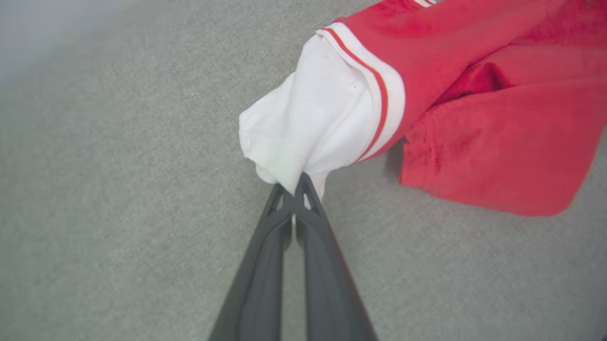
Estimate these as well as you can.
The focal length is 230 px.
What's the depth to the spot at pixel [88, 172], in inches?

6.7 inches

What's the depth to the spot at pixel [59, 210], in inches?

6.4 inches

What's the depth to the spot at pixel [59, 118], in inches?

7.3 inches

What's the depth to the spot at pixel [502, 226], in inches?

6.6 inches

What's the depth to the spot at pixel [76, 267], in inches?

6.0 inches

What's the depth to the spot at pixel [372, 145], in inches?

4.7 inches

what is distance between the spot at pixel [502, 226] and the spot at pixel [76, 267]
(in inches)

12.2 inches

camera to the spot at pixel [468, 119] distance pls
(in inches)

5.2 inches

